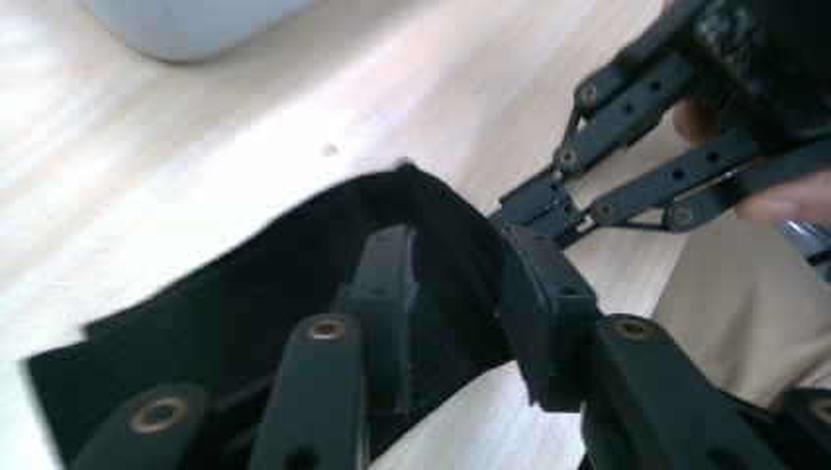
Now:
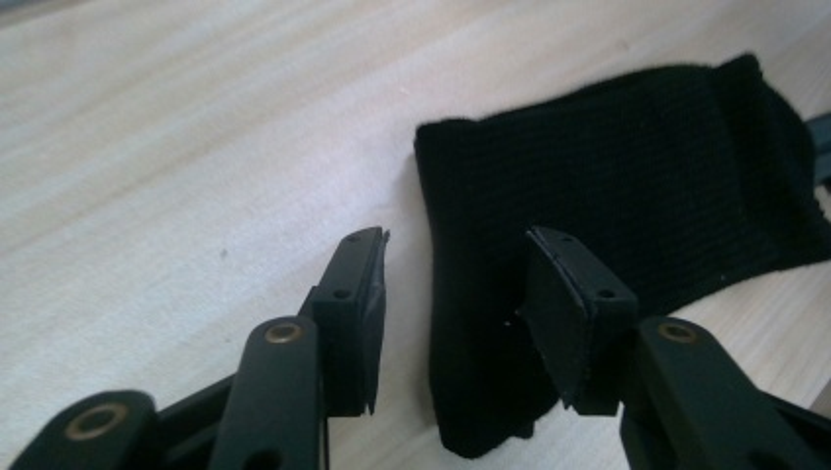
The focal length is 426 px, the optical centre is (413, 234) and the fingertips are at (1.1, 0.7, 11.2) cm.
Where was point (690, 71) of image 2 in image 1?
[378, 176]
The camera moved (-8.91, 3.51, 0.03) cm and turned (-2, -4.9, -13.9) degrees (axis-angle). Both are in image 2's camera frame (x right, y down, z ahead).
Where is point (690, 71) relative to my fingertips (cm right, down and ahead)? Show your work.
Same point in image 1: (378, 176)
Lens distortion: small
Without the rotation = (378, 176) rotated by (2, 4.9, 13.9) degrees = (431, 159)
Shift in x = 431 − 690 = -259 px
Pixels from centre = 431 − 413 = 18 px
Depth = (focal length × move right − pixels from centre × move ahead) ÷ shift = (426 × (-8.91) − 18 × 0.03) ÷ (-259) = (-3795.66 − 0.54) ÷ (-259) = -3796.2 ÷ (-259) = 14.7 cm
Right of the camera ≈ 9.7 cm
Down from the camera ≈ -5.7 cm
From the fingertips = (right, down, depth) − fingertips = (9.7, -5.7, 14.7) − (1.1, 0.7, 11.2) = (8.6, -6.4, 3.5) cm
If I closed now, would that point be between the fingertips? no
